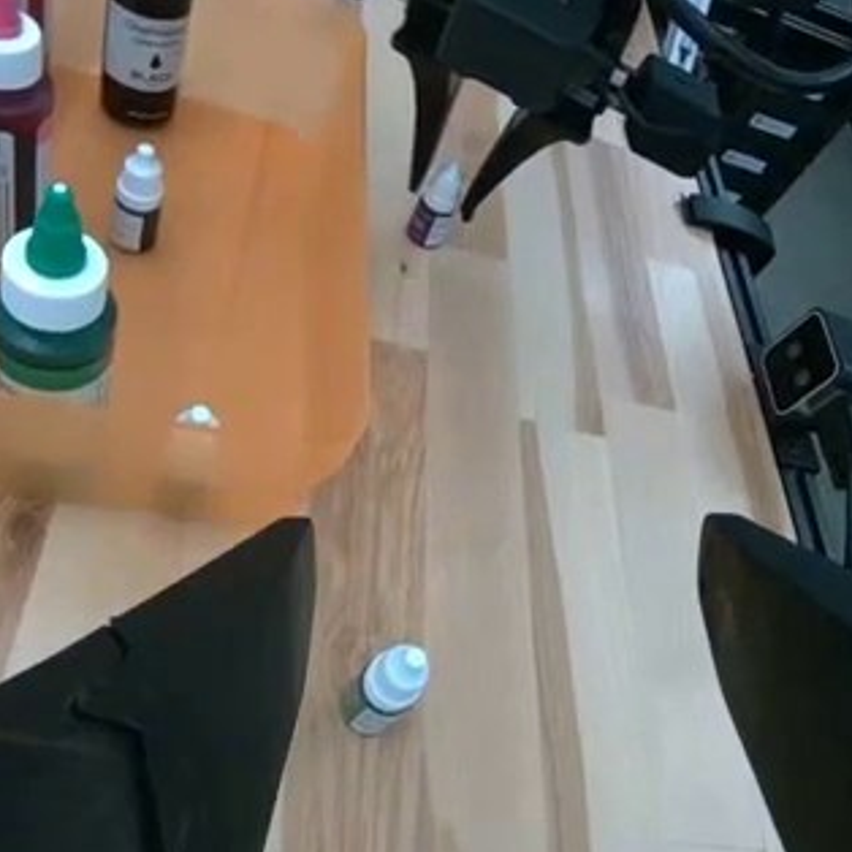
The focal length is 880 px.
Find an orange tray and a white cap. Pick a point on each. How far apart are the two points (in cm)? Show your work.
Orange tray: at (245, 294), depth ≈ 38.5 cm
White cap: at (394, 679), depth ≈ 26.7 cm
Gap across the image ≈ 15.0 cm
Depth gap = 38.5 − 26.7 = 11.8 cm
Distance = √(gap across the image² + depth gap²) = √(15.0² + 11.8²) = 19.1 cm
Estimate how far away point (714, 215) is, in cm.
54.6
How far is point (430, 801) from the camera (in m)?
0.29
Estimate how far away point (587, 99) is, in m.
0.37
